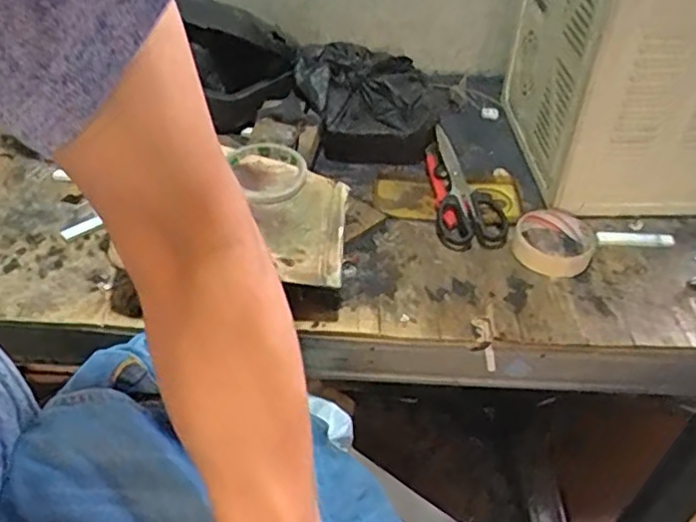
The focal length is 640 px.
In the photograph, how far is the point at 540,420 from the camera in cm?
139.0

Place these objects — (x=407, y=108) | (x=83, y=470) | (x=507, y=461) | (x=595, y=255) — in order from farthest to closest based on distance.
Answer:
(x=507, y=461) > (x=407, y=108) > (x=595, y=255) > (x=83, y=470)

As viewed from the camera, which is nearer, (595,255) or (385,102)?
(595,255)

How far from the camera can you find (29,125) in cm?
25.0

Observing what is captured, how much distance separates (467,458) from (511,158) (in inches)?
34.07

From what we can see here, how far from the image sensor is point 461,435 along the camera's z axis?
1.443 meters

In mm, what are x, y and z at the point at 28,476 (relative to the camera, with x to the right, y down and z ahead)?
(-199, 134, 399)

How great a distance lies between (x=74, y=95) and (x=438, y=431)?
52.19 inches

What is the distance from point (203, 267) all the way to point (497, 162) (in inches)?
20.86

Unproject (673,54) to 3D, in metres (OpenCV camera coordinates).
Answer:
(0.297, -0.189, 0.584)

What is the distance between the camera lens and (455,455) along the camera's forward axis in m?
1.415

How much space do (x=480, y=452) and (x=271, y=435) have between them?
118.2 cm

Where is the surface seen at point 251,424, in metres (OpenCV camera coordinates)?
(-0.050, 0.085, 0.331)

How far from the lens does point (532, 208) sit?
70.1 centimetres

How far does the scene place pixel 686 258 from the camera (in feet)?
2.182

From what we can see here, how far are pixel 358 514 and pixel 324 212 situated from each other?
277 mm

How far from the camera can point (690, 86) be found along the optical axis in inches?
22.49

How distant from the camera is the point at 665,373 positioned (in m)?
0.623

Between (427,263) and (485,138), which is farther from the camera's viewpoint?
(485,138)

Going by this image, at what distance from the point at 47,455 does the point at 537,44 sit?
1.951 feet

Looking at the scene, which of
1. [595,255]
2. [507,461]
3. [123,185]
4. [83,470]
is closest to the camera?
[123,185]

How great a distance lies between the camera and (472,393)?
57.24 inches

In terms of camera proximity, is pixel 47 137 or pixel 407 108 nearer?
pixel 47 137
